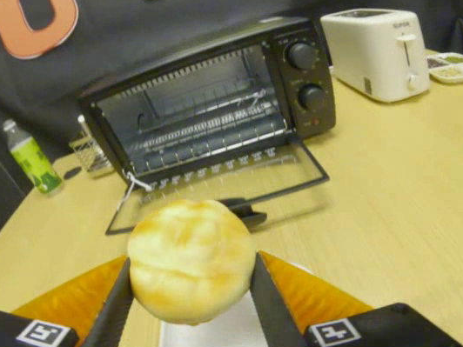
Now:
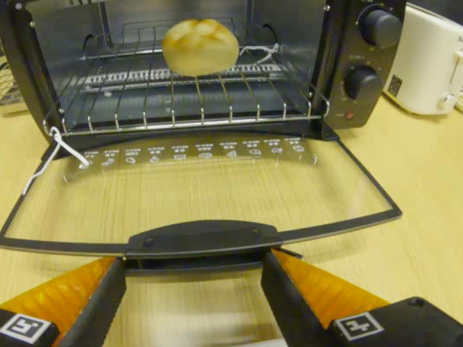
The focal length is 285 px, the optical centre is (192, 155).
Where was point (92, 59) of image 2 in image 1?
[147, 131]
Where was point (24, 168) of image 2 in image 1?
[112, 207]
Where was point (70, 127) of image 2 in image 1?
[139, 171]
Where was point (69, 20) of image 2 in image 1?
[125, 106]
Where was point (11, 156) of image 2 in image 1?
[103, 204]
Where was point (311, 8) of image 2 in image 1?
[259, 60]
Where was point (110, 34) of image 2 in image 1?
[155, 110]
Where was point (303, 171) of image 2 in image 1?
[288, 168]
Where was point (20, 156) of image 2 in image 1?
[109, 203]
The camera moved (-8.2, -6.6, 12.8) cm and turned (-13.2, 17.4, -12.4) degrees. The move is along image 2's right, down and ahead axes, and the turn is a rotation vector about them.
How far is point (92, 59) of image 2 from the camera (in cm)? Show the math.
Same point in image 1: (147, 131)
Lens distortion: too large to triangulate
Depth by eye: about 31.7 cm
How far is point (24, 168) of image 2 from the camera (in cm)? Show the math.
Same point in image 1: (112, 207)
Lens distortion: too large to triangulate
Depth by eye: about 26.0 cm
